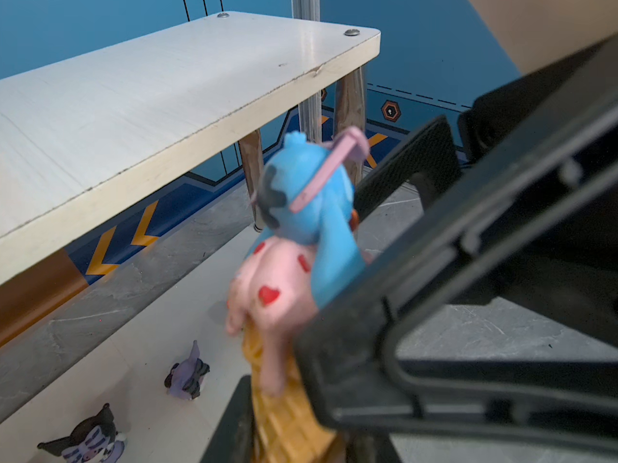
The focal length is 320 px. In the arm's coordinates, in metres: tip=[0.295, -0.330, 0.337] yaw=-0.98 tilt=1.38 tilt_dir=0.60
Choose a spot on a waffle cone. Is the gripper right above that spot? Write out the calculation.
Waffle cone: at (292, 441)
Where the gripper would land: (301, 390)
Error right in the picture ≈ -0.001 m
Error up in the picture ≈ -0.020 m
Picture right, in the arm's axes = (cos(yaw), sin(yaw)) = (cos(-0.98), sin(-0.98)) = (0.557, -0.830)
Picture up, in the arm's axes = (-sin(yaw), cos(yaw)) = (0.830, 0.557)
Move = error right · picture right + error up · picture up = -0.001 · (0.557, -0.830) + (-0.020) · (0.830, 0.557) = (-0.017, -0.010) m
Target = tip + move = (0.295, -0.330) + (-0.017, -0.010) = (0.278, -0.340) m
Distance to move = √((-0.017)² + (-0.010)²) = 0.01972 m
Lined up (within 0.02 m)? 0.01972 < 0.02, so yes
